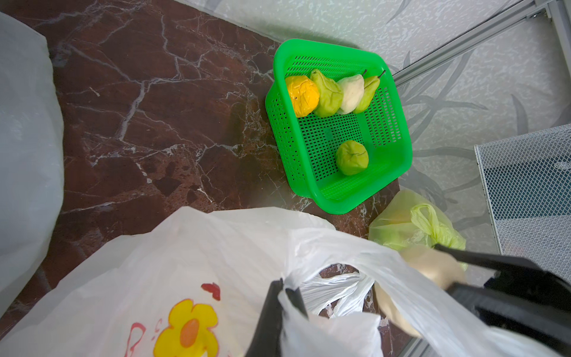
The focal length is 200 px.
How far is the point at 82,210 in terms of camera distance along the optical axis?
0.212m

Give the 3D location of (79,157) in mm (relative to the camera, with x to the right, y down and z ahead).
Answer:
(-225, -21, 217)

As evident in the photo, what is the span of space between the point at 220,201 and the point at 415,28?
598 millimetres

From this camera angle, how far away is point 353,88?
1.421 ft

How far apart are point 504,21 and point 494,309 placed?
67.4cm

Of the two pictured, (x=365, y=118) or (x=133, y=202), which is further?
(x=365, y=118)

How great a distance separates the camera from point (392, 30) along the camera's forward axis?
492mm

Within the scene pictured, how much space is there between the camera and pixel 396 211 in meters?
0.472

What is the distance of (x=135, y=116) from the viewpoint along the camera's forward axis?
0.253 meters

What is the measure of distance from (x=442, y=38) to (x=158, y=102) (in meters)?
0.707

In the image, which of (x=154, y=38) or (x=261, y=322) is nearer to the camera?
(x=261, y=322)

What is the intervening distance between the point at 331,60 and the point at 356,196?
0.248m

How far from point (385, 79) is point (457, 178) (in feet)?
1.162

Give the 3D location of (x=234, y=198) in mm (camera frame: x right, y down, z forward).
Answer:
(-80, 29, 314)

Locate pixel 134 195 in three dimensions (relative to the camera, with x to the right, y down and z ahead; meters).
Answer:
(-0.182, 0.019, 0.241)

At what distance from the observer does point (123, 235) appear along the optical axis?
0.747 ft

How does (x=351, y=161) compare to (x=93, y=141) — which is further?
(x=351, y=161)

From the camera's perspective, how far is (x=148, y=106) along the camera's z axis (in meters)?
0.263

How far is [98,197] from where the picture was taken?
0.221m

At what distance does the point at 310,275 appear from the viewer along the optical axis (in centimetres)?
12.2

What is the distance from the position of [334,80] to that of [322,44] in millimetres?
81

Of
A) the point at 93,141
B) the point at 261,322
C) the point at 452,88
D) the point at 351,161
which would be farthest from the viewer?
the point at 452,88

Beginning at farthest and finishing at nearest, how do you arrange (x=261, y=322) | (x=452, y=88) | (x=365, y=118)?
(x=452, y=88) > (x=365, y=118) > (x=261, y=322)
